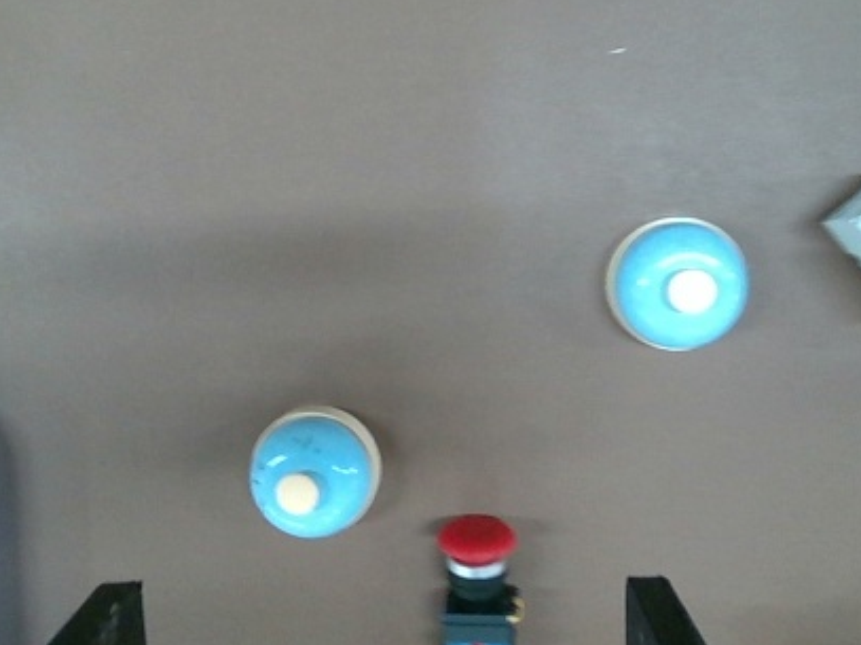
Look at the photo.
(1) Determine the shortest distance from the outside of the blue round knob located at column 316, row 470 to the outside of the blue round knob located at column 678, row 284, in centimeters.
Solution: 13
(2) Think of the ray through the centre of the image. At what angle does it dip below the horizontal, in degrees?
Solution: 80
